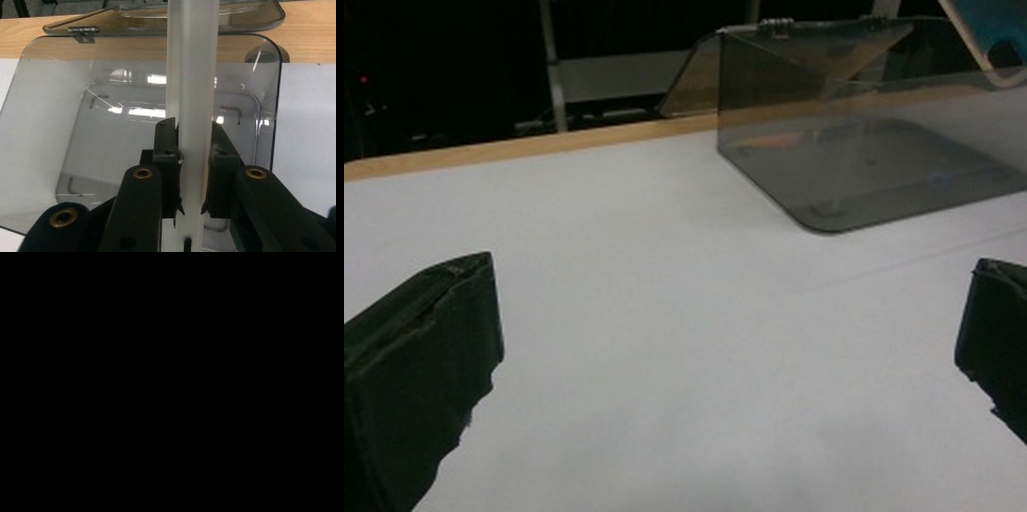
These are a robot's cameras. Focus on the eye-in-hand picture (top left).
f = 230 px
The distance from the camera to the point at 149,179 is seven centimetres.
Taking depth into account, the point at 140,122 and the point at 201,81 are twenty-one centimetres apart.
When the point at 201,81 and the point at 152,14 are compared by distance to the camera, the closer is the point at 201,81.
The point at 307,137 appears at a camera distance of twenty-three centimetres.
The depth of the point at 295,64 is twenty-five centimetres.
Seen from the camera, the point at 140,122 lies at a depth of twenty-eight centimetres.
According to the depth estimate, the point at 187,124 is eight centimetres from the camera.
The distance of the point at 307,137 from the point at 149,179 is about twenty-one centimetres.
